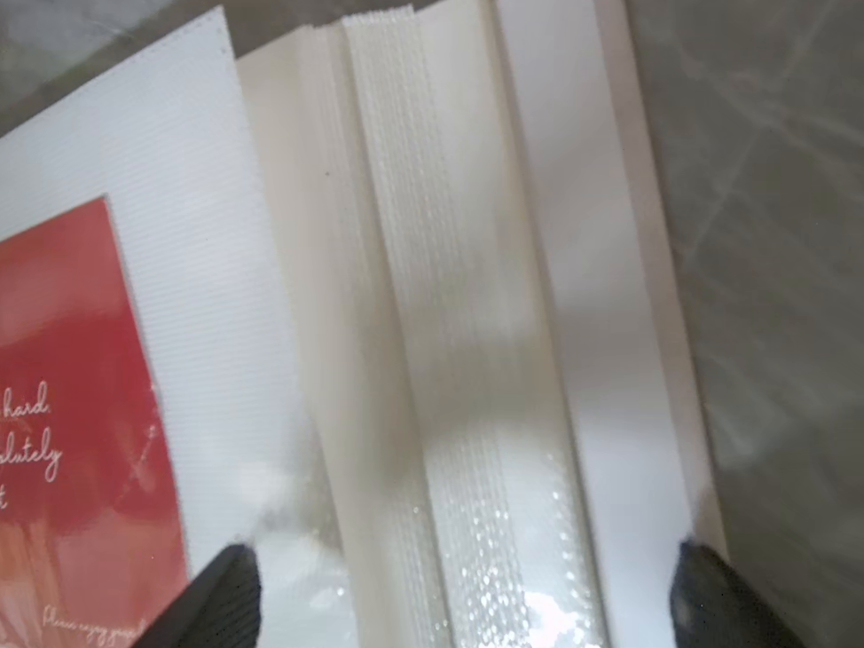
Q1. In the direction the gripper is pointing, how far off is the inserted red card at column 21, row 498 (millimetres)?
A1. 44 mm

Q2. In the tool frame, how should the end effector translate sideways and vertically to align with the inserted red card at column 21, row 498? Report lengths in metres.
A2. Left: 0.113 m, down: 0.034 m

